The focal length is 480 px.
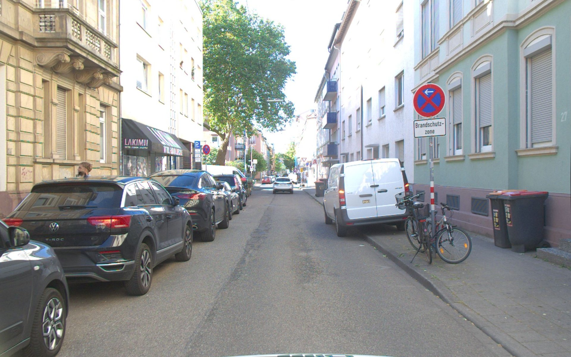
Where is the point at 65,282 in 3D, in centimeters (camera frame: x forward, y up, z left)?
(471, -100, 221)

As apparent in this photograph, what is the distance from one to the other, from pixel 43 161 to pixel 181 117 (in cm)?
1820

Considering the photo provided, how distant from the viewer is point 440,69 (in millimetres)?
14213

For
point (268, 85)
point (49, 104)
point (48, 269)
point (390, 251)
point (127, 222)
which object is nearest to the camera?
point (48, 269)

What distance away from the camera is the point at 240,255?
926cm

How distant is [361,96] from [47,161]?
860 inches

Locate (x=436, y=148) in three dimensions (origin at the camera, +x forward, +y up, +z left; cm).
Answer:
(1593, 84, -485)

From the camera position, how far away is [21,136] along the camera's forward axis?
11.8 metres

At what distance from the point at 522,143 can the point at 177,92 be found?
919 inches

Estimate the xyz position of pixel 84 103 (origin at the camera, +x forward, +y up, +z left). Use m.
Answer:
(15.54, 2.23, 6.66)

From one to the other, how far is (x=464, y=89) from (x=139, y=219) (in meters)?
9.54

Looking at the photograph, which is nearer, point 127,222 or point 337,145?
point 127,222

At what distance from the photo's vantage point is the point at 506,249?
29.4 feet

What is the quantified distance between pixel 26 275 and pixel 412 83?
55.8 feet

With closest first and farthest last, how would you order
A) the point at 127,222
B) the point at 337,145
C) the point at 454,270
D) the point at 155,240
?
the point at 127,222, the point at 155,240, the point at 454,270, the point at 337,145

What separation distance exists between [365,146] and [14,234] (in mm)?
26957

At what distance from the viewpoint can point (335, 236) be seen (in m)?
12.4

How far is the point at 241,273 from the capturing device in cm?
759

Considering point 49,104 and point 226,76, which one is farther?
point 226,76

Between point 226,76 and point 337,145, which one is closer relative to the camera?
point 337,145

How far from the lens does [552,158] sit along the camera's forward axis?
29.2 feet

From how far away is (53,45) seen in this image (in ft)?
39.7

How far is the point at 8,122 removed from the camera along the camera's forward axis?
37.6 feet
